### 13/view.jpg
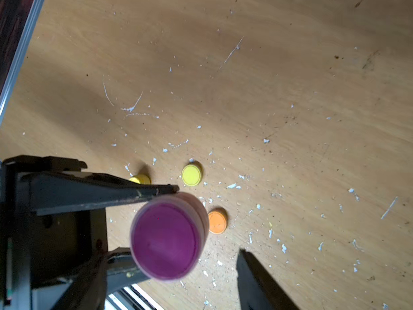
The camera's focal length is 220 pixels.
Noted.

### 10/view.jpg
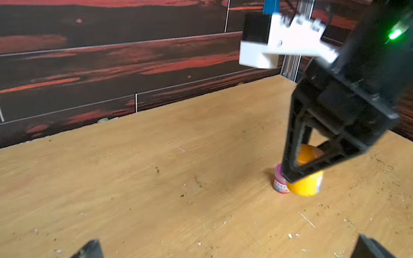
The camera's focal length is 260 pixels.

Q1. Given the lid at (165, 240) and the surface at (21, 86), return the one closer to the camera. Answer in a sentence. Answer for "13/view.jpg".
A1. The lid at (165, 240) sits closer.

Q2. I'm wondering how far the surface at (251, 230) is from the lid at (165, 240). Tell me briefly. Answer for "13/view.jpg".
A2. About 28 centimeters apart.

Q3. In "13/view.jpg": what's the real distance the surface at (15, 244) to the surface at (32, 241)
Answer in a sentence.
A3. It's about 1 centimeter.

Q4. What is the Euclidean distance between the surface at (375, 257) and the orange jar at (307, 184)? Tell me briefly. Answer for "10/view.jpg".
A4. Roughly 15 centimeters in a straight line.

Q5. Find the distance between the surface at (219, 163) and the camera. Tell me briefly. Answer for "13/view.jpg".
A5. Somewhere near 36 centimeters.

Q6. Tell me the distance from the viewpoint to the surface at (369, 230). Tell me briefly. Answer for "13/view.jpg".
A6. 33 centimeters.

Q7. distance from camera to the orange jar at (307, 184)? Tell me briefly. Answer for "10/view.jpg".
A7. Somewhere near 23 centimeters.

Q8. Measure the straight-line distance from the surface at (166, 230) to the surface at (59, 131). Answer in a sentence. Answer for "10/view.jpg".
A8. That's roughly 30 centimeters.

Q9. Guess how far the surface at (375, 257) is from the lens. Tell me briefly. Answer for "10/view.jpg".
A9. About 8 centimeters.

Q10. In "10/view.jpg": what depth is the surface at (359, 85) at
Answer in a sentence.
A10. That's 16 centimeters.

